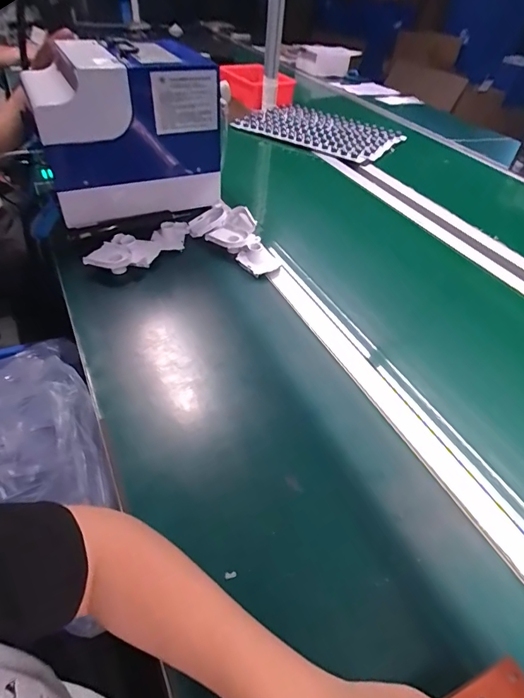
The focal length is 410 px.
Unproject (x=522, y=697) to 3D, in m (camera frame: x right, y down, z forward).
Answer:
(0.189, 0.253, 0.300)

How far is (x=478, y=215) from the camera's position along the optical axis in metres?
1.268

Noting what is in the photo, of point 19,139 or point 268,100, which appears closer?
point 19,139

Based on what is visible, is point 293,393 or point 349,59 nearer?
point 293,393

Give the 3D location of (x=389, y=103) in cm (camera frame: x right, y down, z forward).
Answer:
(48.4, -93.1, 156.6)

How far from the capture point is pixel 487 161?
121.1cm

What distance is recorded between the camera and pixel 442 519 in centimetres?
46.4

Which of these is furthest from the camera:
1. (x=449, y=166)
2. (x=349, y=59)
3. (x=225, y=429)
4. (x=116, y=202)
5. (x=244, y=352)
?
(x=349, y=59)

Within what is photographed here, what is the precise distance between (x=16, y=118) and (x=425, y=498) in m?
0.924

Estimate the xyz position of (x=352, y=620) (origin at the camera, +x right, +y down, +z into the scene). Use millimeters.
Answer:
(87, 262, 399)

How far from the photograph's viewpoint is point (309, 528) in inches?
17.78

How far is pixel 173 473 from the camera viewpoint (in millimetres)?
511

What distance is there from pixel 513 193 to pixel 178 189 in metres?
0.984

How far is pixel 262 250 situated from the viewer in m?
0.792

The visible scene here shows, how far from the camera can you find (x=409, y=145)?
4.224ft

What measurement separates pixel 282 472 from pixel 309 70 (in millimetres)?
1777

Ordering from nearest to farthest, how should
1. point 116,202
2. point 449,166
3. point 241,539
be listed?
1. point 241,539
2. point 116,202
3. point 449,166

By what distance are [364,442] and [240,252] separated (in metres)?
0.441

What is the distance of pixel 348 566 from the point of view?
426 mm

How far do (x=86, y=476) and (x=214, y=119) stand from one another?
2.157ft

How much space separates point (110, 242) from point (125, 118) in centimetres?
20.7

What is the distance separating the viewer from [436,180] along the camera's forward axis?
4.124ft

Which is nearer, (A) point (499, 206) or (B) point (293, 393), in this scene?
(B) point (293, 393)
